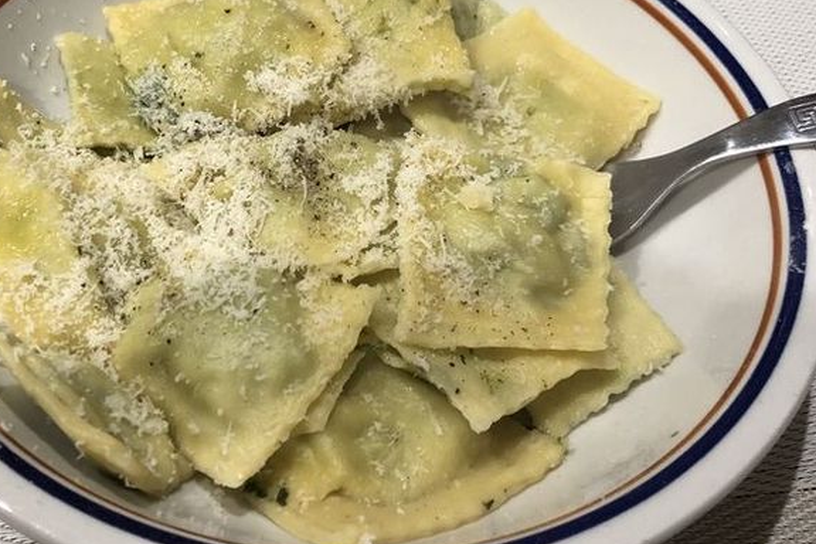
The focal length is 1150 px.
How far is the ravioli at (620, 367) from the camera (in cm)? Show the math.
Edges: (634, 286), (542, 433)
Actual size ≈ 4.0 cm
Apparent size = √((634 - 542)² + (433 - 286)²) = 173 px
Depth = focal length × actual size / apparent size = 1150 × 4.0 / 173 = 26.6 cm
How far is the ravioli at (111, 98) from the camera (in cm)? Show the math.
Edges: (71, 32), (126, 150)
Actual size ≈ 3.5 cm
Apparent size = √((126 - 71)² + (150 - 32)²) = 130 px
Depth = focal length × actual size / apparent size = 1150 × 3.5 / 130 = 31.0 cm
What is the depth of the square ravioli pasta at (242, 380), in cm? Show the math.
Edges: (113, 352), (352, 352)
Actual size ≈ 5.4 cm
Apparent size = 352 - 113 = 239 px
Depth = focal length × actual size / apparent size = 1150 × 5.4 / 239 = 26.0 cm
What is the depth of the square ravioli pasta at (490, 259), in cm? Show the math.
Edges: (397, 246), (610, 246)
Actual size ≈ 5.3 cm
Apparent size = 610 - 397 = 213 px
Depth = focal length × actual size / apparent size = 1150 × 5.3 / 213 = 28.6 cm
